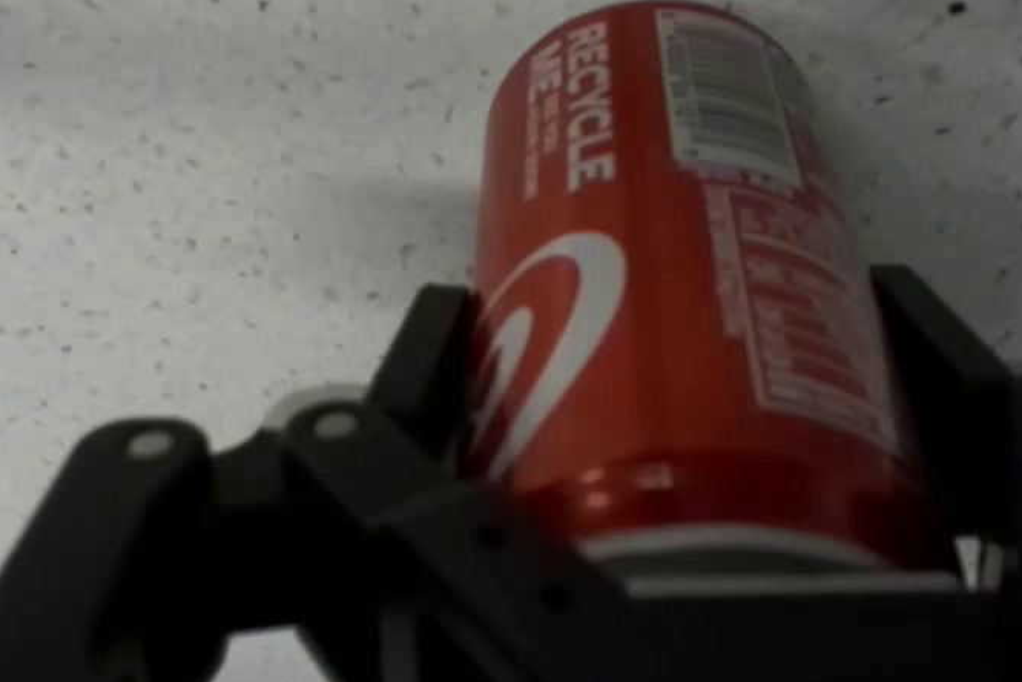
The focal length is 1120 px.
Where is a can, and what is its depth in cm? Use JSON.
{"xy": [689, 433], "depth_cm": 11.8}
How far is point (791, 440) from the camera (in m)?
0.118
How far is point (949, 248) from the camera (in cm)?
21.4
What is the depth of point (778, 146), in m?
0.155
